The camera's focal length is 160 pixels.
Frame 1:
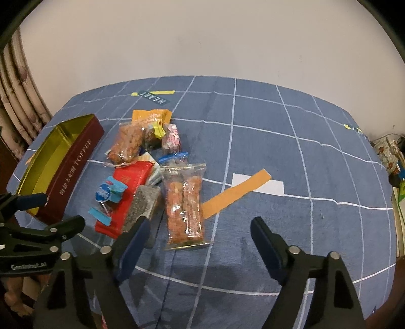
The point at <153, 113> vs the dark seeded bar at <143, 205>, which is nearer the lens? the dark seeded bar at <143, 205>
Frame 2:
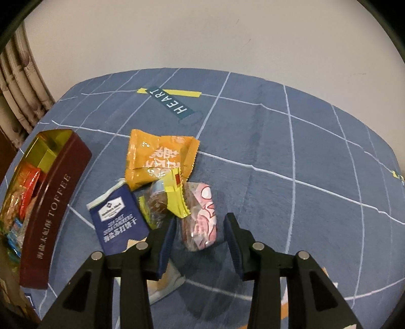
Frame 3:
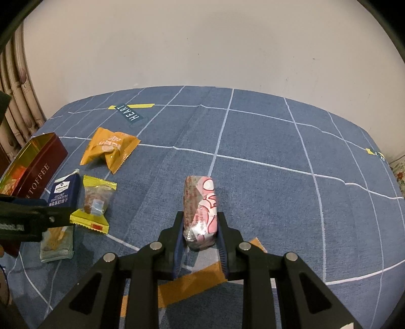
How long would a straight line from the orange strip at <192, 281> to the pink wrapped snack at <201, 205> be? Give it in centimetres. They're about 5.9cm apart.
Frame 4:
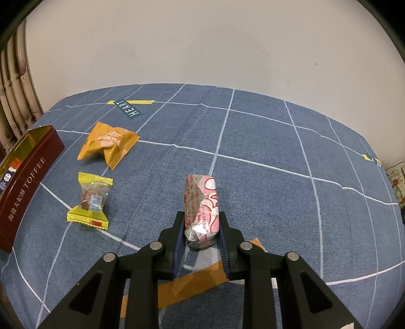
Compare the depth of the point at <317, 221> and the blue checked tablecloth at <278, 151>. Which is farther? The blue checked tablecloth at <278, 151>, I'd say.
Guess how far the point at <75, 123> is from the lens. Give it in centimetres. Roughly 26.0cm.
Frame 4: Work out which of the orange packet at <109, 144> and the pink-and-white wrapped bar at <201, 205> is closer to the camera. Looks like the pink-and-white wrapped bar.
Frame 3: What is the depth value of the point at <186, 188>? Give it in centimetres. 11.7cm or so.
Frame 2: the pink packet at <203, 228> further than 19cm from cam no
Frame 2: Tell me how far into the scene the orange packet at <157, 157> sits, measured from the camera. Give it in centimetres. I'd say 14.0cm.
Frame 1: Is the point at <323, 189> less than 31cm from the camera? yes
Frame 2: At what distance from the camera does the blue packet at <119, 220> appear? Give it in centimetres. 12.2cm from the camera.
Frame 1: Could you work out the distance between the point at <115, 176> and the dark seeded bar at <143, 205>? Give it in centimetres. They're about 7.1cm apart.
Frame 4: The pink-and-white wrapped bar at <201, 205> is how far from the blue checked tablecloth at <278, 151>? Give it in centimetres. Estimated: 14.3cm.
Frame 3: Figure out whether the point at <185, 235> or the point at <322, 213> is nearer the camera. Closer: the point at <185, 235>
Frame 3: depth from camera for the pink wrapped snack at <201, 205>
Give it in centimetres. It's roughly 10.4cm from the lens.
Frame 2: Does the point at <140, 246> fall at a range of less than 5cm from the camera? no
